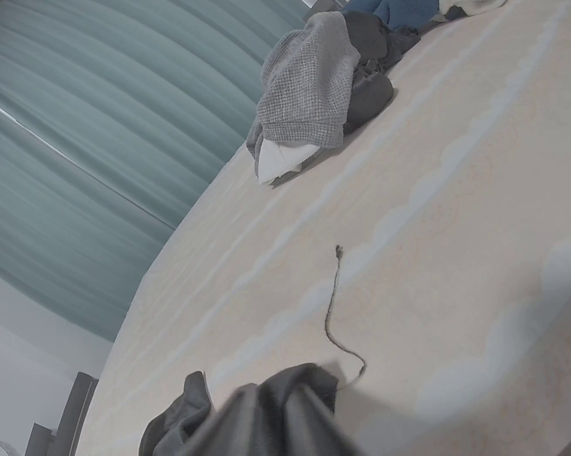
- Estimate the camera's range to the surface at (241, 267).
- Somewhere near 0.220m.
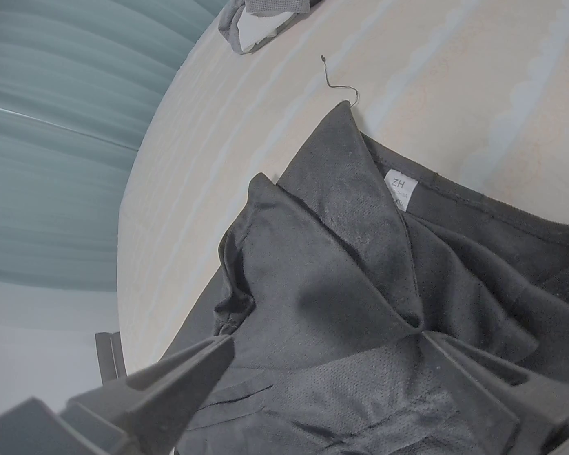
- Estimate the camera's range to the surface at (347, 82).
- Somewhere near 0.146m.
